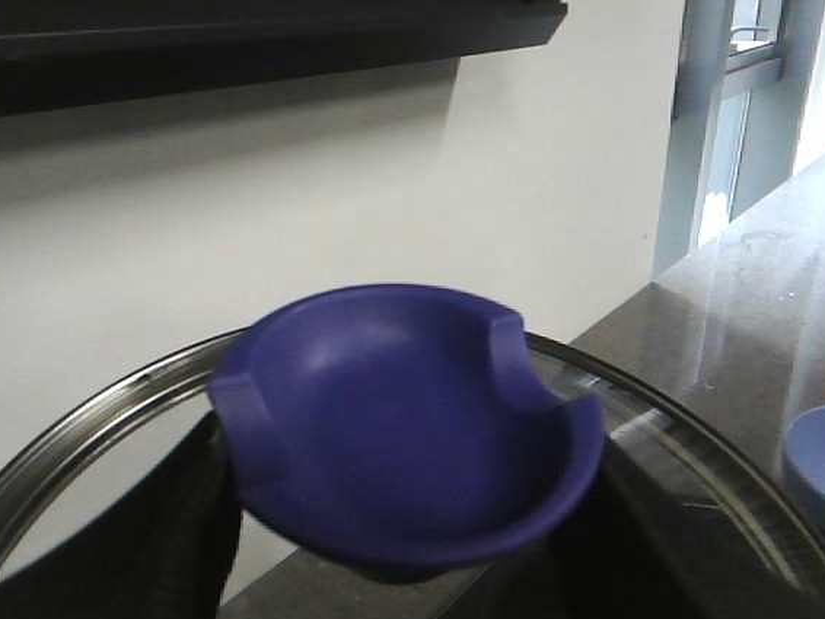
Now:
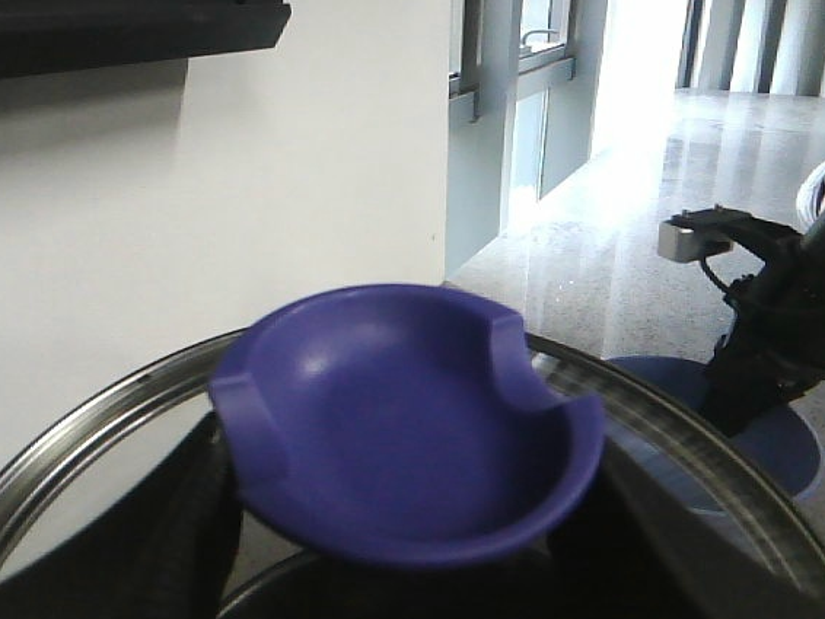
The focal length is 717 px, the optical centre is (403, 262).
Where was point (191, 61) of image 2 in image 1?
[464, 60]
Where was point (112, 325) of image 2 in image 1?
hidden
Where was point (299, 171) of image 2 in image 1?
[535, 163]
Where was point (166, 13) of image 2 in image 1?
[474, 14]
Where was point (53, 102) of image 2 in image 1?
[359, 94]
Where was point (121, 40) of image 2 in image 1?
[439, 38]
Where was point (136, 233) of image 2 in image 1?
[405, 213]
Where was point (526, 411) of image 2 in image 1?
on the gripper
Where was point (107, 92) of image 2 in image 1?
[397, 86]
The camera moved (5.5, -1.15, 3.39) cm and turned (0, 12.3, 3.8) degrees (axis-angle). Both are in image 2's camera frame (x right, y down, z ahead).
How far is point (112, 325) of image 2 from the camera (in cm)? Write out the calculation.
Match in image 1: hidden, so can't triangulate
Estimated depth ~ 41.1 cm
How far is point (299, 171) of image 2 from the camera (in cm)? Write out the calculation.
Match in image 1: (535, 163)
Lens distortion: small
Corrected for the turn = (535, 163) rotated by (0, -12.3, -3.8) degrees = (373, 161)
Disparity in x = 373 - 299 = 74 px
Pixels from centre = 373 - 403 = -30 px
Depth = (focal length * move right - pixels from centre * move ahead) / disparity = (717 * 5.5 - (-30) * 3.39) / 74 = (3943.5 - (-101.7)) / 74 = 4045.2 / 74 = 54.7 cm
